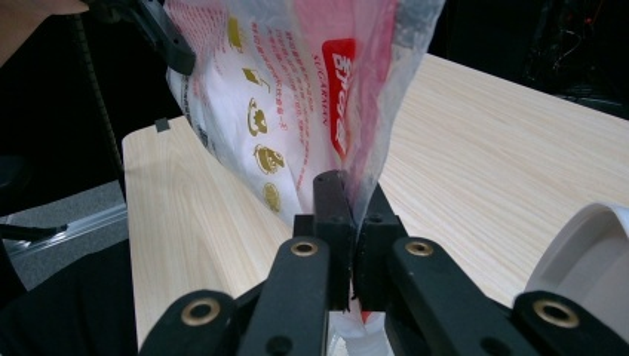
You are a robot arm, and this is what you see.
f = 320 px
How far from the camera would you say the spot at pixel (128, 276) is? (Unit: centimetres) Number only.
=> 39.3
What depth would a depth sensor at the camera report for the spot at pixel (150, 324)? (Unit: centimetres) Number only.
=> 26.8
Determine whether the spot at pixel (433, 113) or the spot at pixel (103, 196) is closer to the camera.
=> spot at pixel (433, 113)
What distance separates the spot at pixel (128, 276) from the spot at pixel (433, 113)? (Unit: centimetres) Number only.
=> 46.5
